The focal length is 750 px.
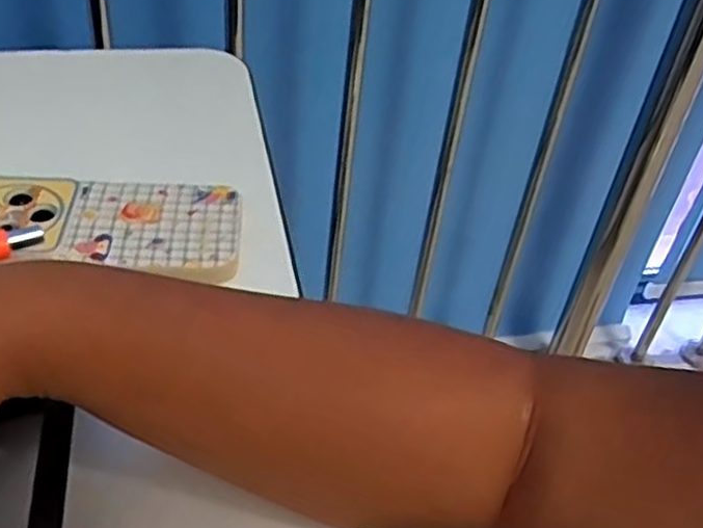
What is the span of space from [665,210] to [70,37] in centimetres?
95.2

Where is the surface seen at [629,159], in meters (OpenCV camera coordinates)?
(0.420, -0.158, 1.147)

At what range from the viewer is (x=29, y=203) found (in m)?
0.42

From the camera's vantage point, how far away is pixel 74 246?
400mm

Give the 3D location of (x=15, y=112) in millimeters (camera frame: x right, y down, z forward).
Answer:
(-286, -128, 633)

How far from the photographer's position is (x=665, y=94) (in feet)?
3.42

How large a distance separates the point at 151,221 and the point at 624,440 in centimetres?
27.3

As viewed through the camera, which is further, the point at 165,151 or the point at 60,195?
the point at 165,151

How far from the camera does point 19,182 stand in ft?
1.41

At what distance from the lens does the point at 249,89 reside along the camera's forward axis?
58.9cm

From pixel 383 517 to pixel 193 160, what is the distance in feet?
1.42

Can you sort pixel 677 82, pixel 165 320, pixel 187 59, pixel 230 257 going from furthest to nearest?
pixel 677 82 → pixel 187 59 → pixel 230 257 → pixel 165 320

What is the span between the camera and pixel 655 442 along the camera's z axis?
0.27 m

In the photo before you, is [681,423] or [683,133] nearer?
[681,423]

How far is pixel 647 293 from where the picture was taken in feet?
4.38

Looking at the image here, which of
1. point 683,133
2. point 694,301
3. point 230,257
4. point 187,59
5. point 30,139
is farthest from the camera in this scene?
point 694,301

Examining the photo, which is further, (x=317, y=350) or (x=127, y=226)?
(x=127, y=226)

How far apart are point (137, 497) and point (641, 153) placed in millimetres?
1021

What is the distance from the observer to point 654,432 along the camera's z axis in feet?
0.88

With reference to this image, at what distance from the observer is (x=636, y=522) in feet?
0.86

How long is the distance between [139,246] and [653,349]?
3.814 feet

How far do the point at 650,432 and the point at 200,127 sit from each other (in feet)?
1.52

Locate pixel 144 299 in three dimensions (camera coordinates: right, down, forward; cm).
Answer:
(-7.4, 1.3, 26.6)
